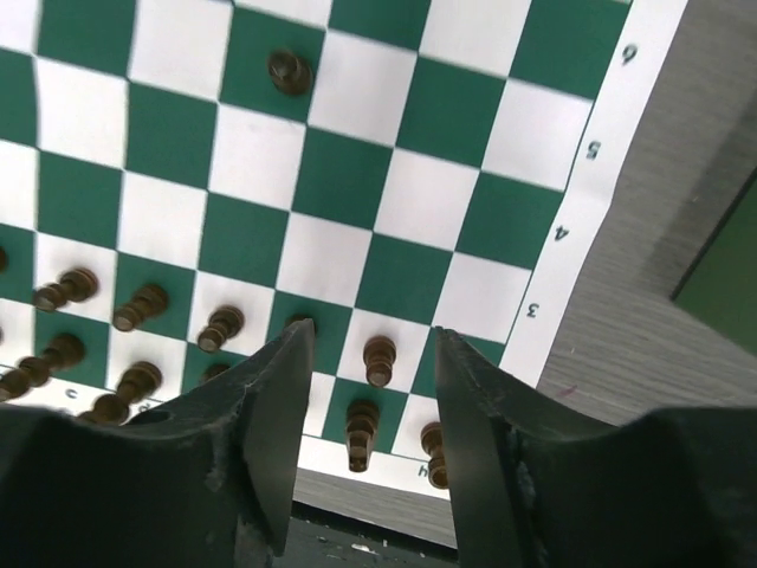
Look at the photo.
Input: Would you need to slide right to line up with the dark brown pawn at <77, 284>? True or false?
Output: False.
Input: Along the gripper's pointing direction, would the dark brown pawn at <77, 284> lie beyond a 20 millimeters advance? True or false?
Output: True.
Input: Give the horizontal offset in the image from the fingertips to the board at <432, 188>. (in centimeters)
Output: Right: 2.4 centimeters.
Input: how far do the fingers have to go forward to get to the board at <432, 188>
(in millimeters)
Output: Approx. 75 millimeters.
